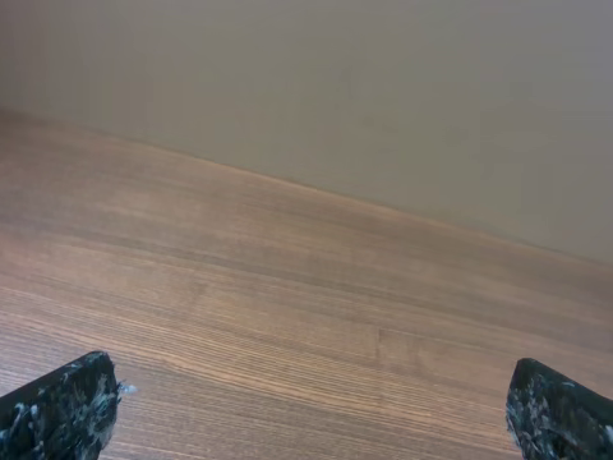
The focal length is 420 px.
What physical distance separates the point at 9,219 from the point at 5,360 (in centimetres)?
18.0

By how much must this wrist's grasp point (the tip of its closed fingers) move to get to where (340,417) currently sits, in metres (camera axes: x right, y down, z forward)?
(0.023, 0.099, 0.198)

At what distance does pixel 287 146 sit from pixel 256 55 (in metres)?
0.129

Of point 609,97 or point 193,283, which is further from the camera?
point 609,97

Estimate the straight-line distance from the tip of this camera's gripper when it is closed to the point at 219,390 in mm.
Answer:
220

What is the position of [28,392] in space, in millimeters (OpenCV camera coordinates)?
(-47, 28, 71)

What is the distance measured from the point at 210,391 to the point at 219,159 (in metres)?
0.409

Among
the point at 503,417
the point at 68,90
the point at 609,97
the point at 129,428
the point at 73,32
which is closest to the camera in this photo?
the point at 129,428

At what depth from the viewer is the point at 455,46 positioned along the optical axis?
518 mm

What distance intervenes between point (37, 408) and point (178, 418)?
0.713ft

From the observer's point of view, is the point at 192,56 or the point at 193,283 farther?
the point at 192,56

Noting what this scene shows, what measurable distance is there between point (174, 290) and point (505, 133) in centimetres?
47.5

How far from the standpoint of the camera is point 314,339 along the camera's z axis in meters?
0.355

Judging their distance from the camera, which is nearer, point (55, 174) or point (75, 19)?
point (55, 174)

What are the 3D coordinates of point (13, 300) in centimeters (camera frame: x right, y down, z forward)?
(-22.2, 5.4, 31.6)

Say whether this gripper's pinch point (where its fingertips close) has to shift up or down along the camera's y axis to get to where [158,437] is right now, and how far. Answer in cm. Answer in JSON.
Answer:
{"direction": "down", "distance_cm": 9.2}

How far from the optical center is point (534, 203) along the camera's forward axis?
60.6 cm

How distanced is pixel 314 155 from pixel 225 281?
11.11 inches

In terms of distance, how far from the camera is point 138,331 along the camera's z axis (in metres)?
0.318

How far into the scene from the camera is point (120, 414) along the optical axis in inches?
10.19

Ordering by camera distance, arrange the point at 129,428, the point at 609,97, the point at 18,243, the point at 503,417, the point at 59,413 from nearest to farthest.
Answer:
1. the point at 59,413
2. the point at 129,428
3. the point at 503,417
4. the point at 18,243
5. the point at 609,97

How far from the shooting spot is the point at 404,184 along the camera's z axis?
0.615 meters

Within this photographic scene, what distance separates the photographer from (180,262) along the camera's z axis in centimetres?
40.1

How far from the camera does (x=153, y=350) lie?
0.306 meters

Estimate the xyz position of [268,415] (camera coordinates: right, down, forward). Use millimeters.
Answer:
(-25, 126, 281)

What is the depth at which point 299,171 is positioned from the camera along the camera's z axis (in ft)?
2.045

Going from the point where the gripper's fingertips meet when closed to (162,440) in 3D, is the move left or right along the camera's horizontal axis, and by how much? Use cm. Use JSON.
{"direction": "left", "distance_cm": 8.9}
